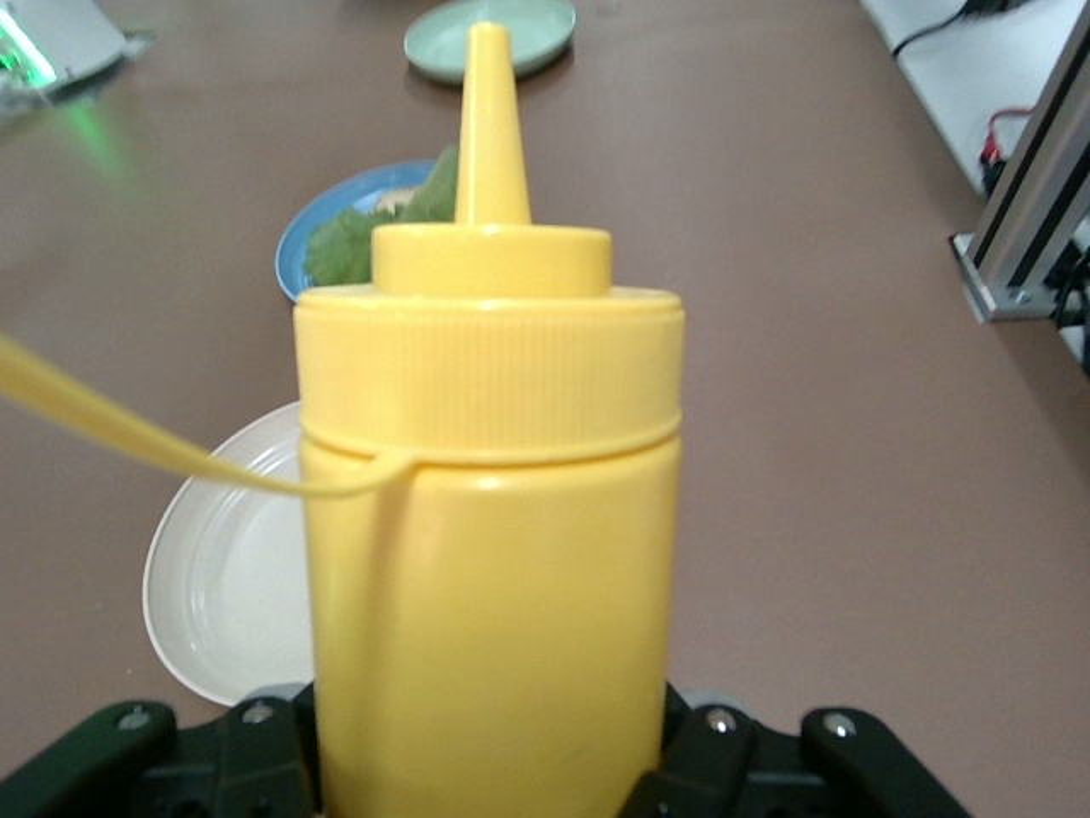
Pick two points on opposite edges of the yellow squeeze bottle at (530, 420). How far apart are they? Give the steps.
Actual size: about 4.7 cm
Edge pixels: (302, 420), (678, 420)
Size in the image = 678 - 302 = 376 px
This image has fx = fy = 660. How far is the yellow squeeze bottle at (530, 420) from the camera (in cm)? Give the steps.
Distance = focal length * actual size / size in the image = 660 * 4.7 / 376 = 8.2 cm
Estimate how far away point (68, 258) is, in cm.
61.0
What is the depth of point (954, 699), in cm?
30.5
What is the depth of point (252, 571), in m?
0.382
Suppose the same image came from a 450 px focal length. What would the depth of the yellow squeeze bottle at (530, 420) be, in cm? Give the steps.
Distance = focal length * actual size / size in the image = 450 * 4.7 / 376 = 5.6 cm
